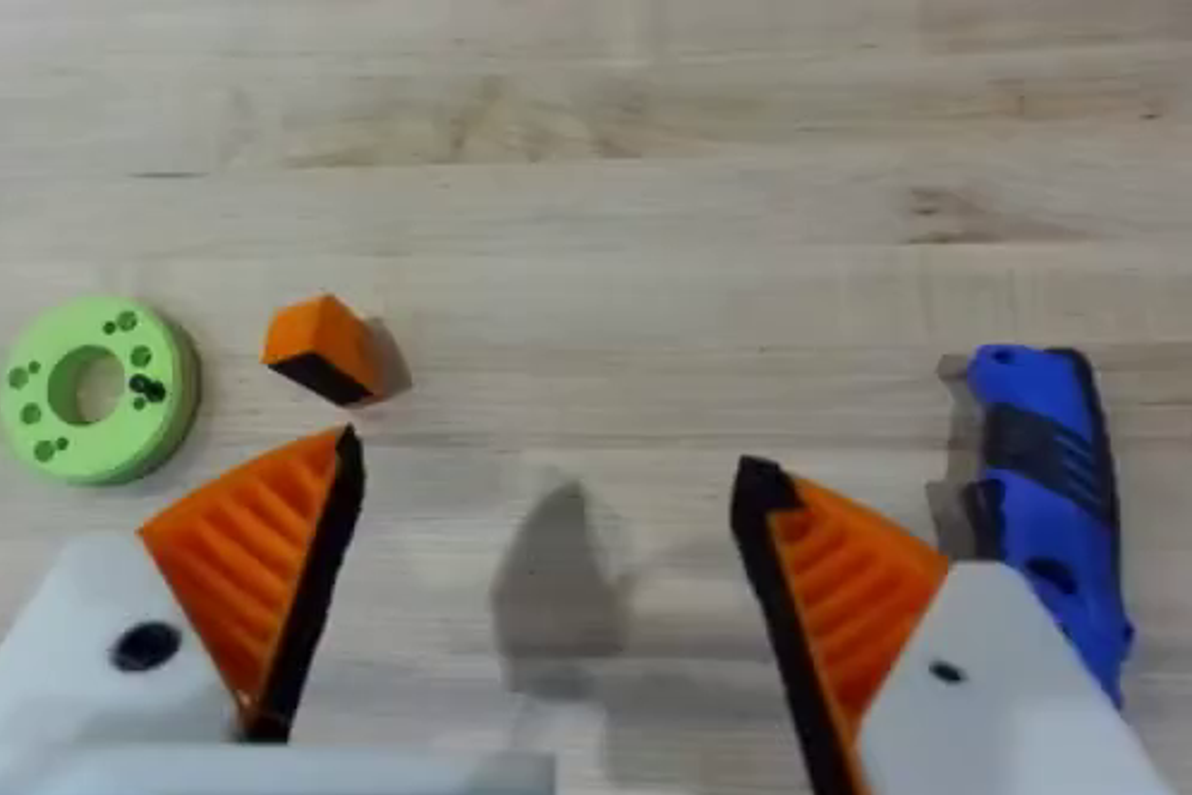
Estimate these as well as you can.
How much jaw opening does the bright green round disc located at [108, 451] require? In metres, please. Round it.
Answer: 0.09 m.
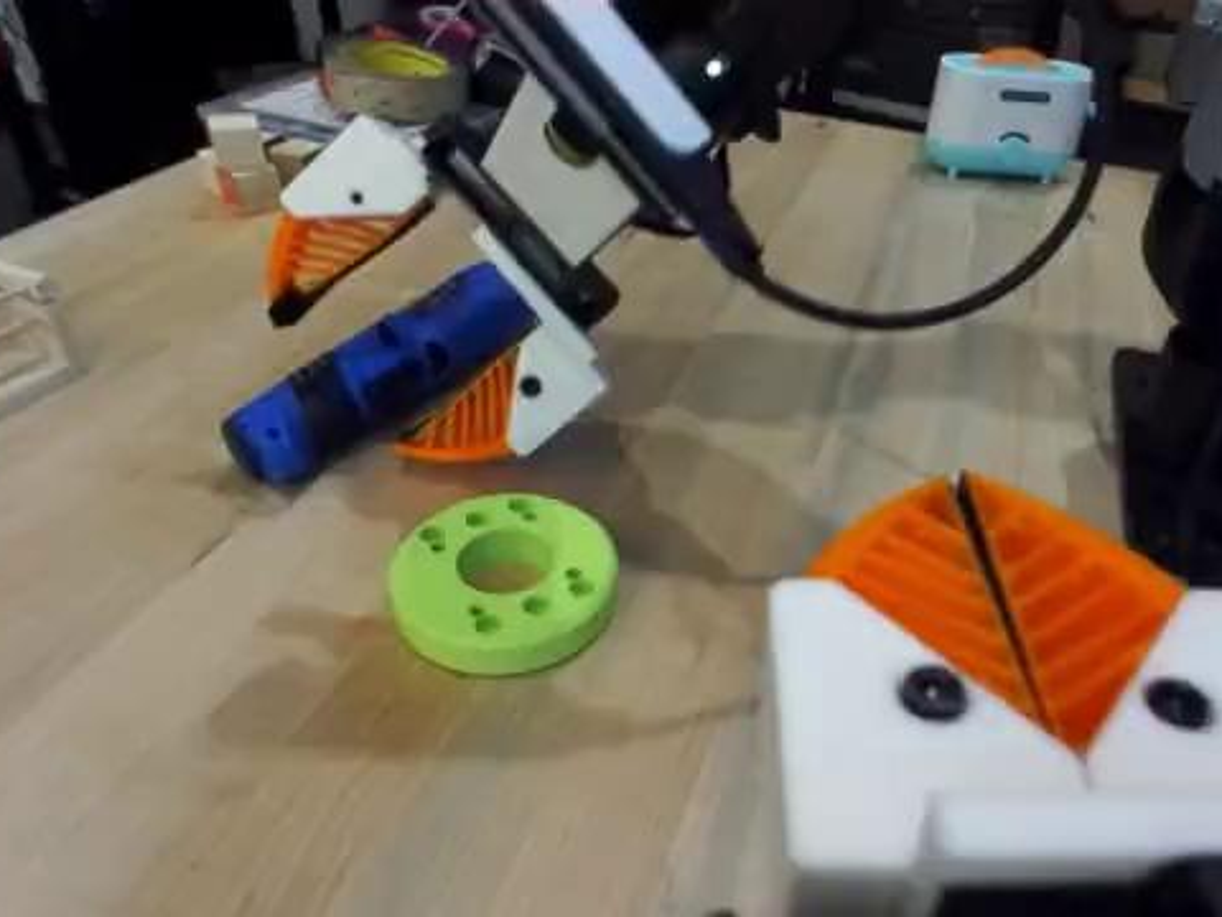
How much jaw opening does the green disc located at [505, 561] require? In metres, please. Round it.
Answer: 0.09 m.
